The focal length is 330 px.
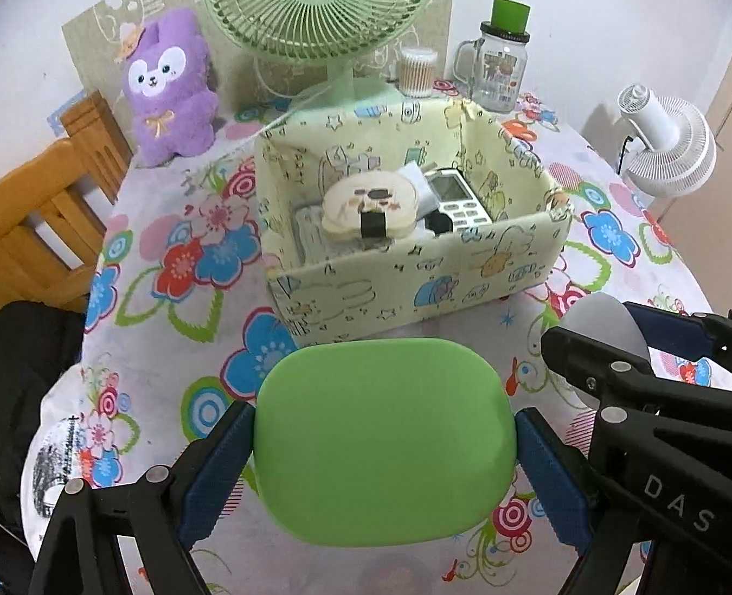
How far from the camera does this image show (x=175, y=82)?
30.9 cm

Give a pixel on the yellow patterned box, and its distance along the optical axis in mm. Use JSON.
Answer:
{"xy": [412, 282], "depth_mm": 193}

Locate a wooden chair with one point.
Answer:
(27,228)

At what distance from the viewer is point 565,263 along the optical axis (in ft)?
0.923

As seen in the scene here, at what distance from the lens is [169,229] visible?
32.3 cm

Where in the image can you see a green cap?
[511, 16]

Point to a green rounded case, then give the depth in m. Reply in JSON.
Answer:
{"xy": [385, 440], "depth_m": 0.100}

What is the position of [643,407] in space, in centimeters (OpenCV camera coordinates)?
(7.6, 2.9, 6.4)

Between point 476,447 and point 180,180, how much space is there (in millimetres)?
437

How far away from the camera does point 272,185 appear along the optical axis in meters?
0.214

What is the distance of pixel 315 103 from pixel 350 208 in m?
0.260

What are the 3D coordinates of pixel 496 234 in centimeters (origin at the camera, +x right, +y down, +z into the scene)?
(7.3, -3.6, 17.5)

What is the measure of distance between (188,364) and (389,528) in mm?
218

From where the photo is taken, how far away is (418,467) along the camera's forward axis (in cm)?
9.6

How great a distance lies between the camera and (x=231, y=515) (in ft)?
0.601

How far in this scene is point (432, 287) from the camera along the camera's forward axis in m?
0.205

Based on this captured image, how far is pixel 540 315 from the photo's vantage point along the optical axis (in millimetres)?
254

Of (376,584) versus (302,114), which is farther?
(302,114)

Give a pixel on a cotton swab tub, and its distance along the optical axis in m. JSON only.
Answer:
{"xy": [418, 71], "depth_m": 0.411}

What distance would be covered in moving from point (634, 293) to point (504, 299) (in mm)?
159

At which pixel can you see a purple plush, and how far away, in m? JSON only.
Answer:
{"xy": [171, 87], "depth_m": 0.310}

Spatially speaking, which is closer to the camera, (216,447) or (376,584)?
(216,447)

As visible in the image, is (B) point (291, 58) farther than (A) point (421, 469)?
Yes
